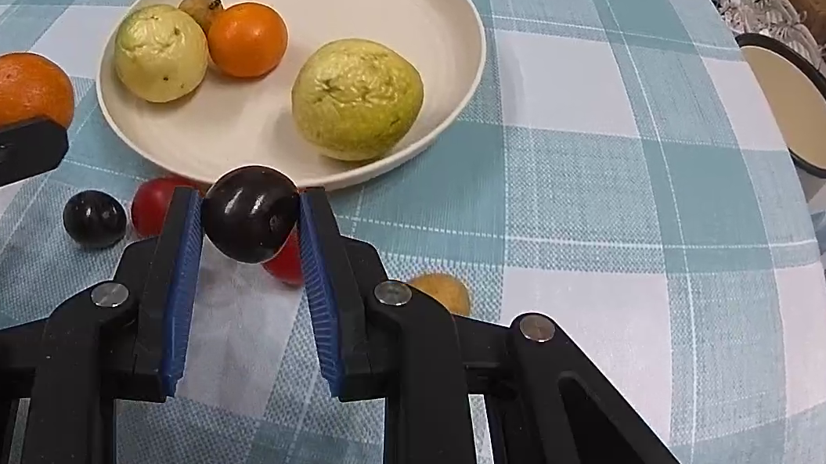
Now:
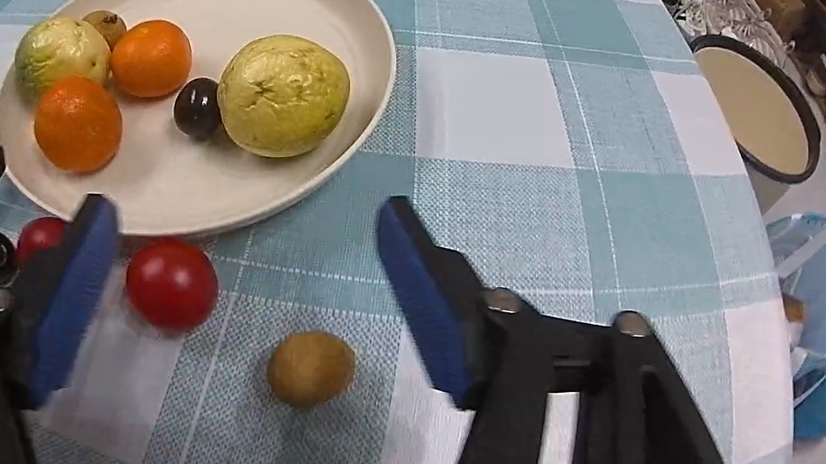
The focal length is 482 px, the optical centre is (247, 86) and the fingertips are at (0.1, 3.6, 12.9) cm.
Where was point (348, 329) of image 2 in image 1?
[458, 276]
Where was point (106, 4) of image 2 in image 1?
out of view
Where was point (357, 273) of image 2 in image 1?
[460, 227]
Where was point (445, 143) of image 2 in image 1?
[527, 113]
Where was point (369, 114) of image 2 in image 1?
[463, 89]
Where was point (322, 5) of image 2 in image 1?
out of view
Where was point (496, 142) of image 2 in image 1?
[572, 113]
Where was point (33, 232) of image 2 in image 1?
[149, 190]
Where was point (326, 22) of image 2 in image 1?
[414, 5]
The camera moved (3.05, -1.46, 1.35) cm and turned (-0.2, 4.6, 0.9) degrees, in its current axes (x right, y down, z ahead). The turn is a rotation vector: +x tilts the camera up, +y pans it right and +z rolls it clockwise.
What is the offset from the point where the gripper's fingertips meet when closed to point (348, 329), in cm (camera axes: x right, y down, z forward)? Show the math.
In image 1: (458, 276)
Lens distortion: too large to triangulate
Depth by eye ≈ 14.6 cm
Right of the camera ≈ 3.4 cm
Down from the camera ≈ 8.3 cm
From the fingertips = (right, down, depth) − fingertips = (3.4, 8.3, 14.6) − (0.1, 3.6, 12.9) = (3.3, 4.7, 1.7) cm
Between the fingers? no
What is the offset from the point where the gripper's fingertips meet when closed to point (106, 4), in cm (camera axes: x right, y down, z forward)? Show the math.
In image 1: out of view, so can't triangulate
Depth by eye ≈ 28.7 cm
Right of the camera ≈ -8.7 cm
Down from the camera ≈ -5.1 cm
From the fingertips = (right, down, depth) − fingertips = (-8.7, -5.1, 28.7) − (0.1, 3.6, 12.9) = (-8.8, -8.7, 15.8) cm
Between the fingers? no
